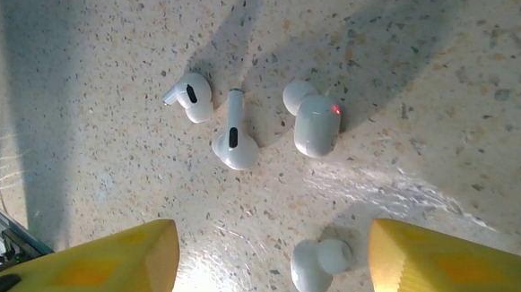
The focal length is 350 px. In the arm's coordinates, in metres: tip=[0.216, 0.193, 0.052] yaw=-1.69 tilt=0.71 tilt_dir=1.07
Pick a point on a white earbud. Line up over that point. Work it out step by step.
White earbud: pixel (191, 90)
Going straight down, the gripper lands at: (347, 183)
Error right in the picture ~ -0.066 m
Error up in the picture ~ 0.029 m
Picture right, in the arm's axes = (cos(yaw), sin(yaw)) = (cos(-1.69), sin(-1.69)) = (-0.119, -0.993)
Picture up, in the arm's axes = (-sin(yaw), cos(yaw)) = (0.993, -0.119)
Move = error right * picture right + error up * picture up = -0.066 * (-0.119, -0.993) + 0.029 * (0.993, -0.119) = (0.037, 0.062) m
New position = tip + move = (0.216, 0.193) + (0.037, 0.062) = (0.253, 0.255) m
Length of the move = sqrt(0.037**2 + 0.062**2) = 0.072 m
Lined up already (within 0.02 m)? 0.072 >= 0.02, so no
